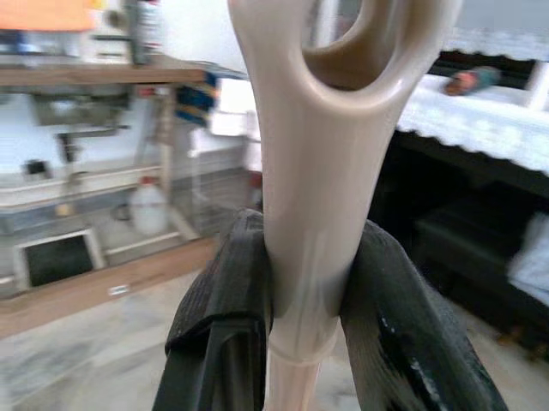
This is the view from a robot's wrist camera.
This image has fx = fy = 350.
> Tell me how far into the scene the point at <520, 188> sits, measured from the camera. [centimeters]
84.3
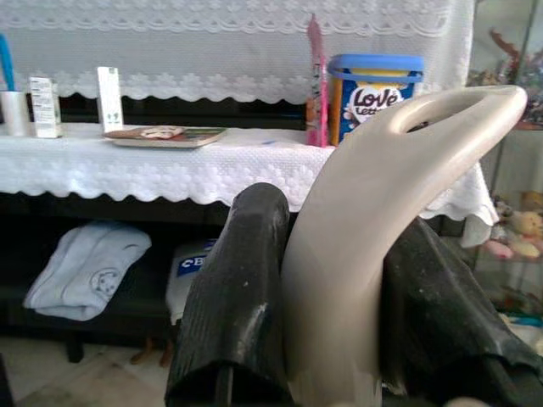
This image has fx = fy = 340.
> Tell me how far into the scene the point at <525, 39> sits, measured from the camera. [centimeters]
108.0
